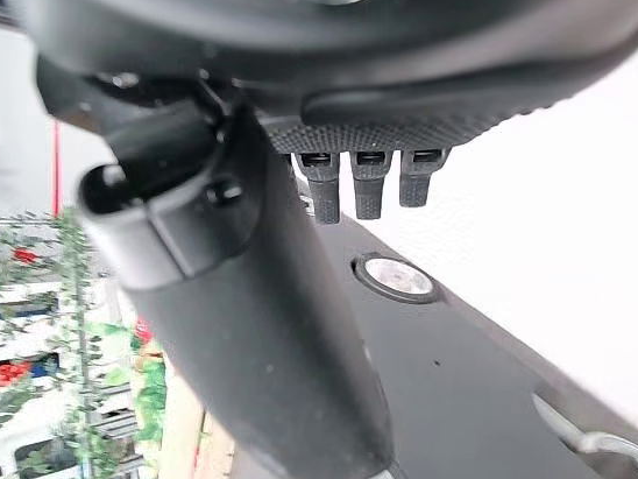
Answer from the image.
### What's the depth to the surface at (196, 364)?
About 6.3 centimeters.

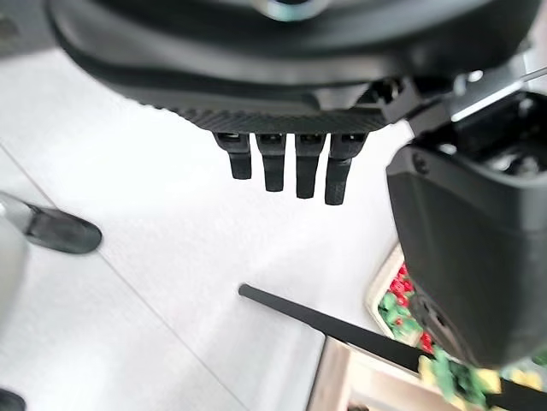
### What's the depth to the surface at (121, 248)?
About 51.1 centimeters.

